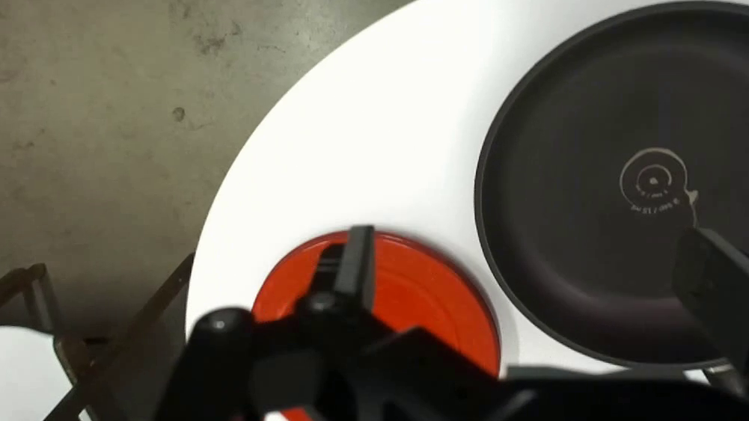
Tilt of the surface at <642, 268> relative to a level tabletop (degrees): 3
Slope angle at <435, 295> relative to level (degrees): 22
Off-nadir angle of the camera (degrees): 23
